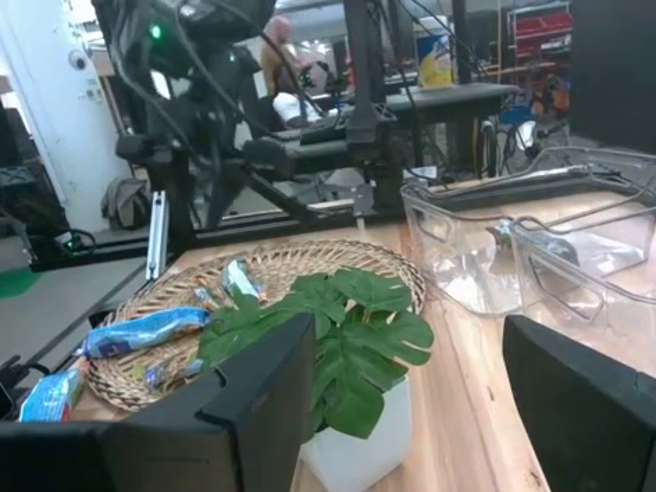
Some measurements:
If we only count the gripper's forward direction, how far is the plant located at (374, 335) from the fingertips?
Roughly 10.7 cm.
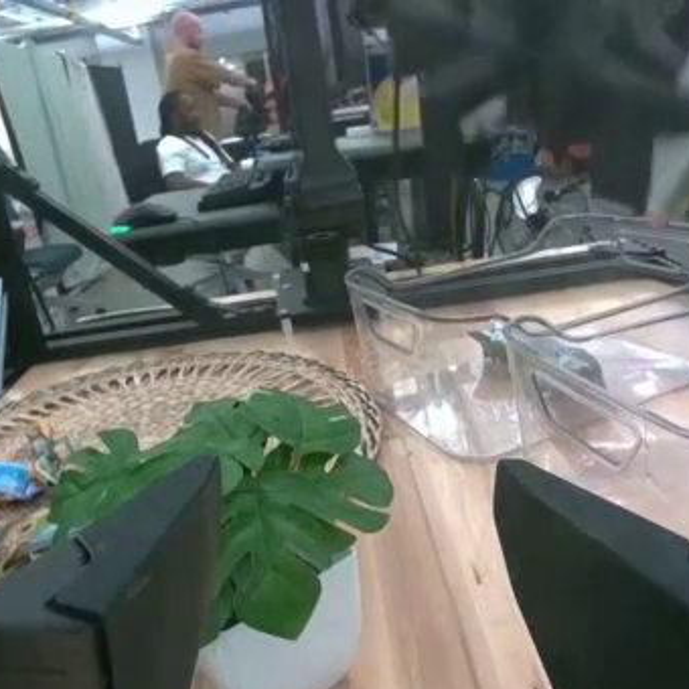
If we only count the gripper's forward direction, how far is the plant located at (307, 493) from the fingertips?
Roughly 10.5 cm.
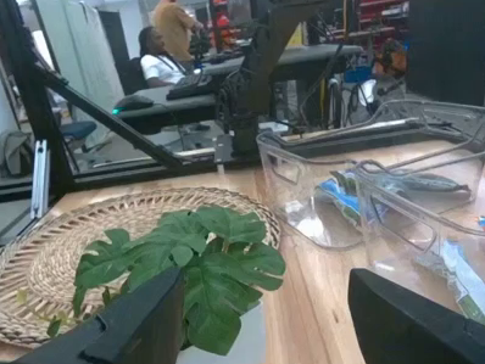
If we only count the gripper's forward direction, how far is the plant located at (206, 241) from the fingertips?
Roughly 11.7 cm.
